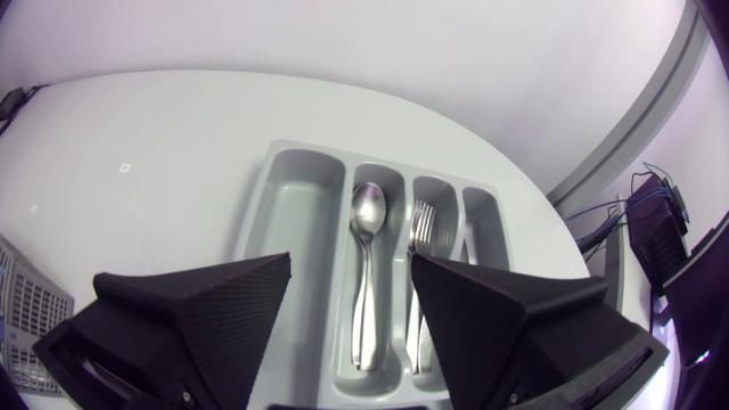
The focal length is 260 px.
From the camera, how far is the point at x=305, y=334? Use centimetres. Approx. 21.3 centimetres.
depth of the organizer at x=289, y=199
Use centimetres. Approx. 29.4 centimetres.
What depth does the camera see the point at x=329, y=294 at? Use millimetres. Approx. 196 millimetres.
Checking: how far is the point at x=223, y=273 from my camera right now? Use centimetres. Approx. 6.4 centimetres.
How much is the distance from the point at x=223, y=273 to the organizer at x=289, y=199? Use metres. Approx. 0.234 metres.
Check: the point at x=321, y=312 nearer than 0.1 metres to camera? No.
